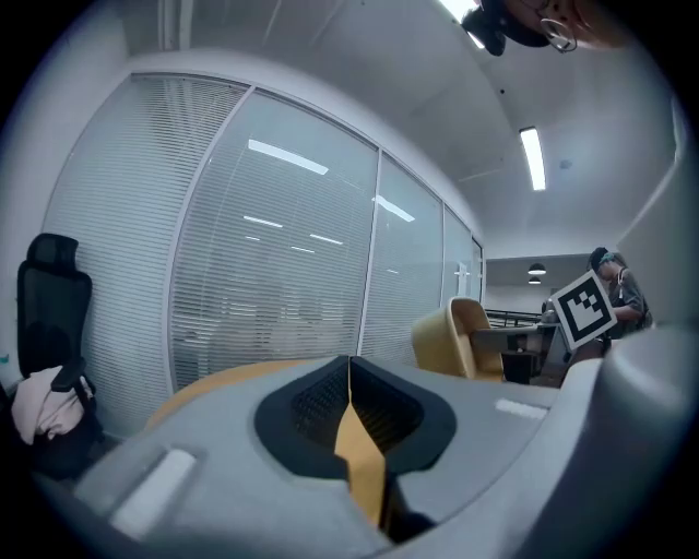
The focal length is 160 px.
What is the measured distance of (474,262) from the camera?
264.5cm

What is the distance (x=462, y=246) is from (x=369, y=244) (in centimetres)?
189.5

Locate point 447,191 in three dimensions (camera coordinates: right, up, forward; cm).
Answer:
(138.3, 120.0, 198.3)

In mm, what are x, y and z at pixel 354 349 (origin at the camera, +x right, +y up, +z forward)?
(34, -509, 1077)

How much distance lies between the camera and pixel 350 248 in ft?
3.500

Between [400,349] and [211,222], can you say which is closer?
[211,222]

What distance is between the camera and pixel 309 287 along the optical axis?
3.015 ft

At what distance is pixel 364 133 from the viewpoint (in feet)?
3.741

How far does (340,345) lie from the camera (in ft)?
3.348

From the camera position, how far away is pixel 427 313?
1584 mm

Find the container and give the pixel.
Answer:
(465, 332)

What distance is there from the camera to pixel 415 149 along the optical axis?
158.9 cm

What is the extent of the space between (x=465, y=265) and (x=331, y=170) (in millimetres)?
2370

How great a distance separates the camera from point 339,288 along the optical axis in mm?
1022

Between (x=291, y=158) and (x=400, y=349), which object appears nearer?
(x=291, y=158)

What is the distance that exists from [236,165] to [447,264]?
2198 mm

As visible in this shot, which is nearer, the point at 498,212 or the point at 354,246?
the point at 354,246

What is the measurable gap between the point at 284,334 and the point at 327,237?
61.3 centimetres
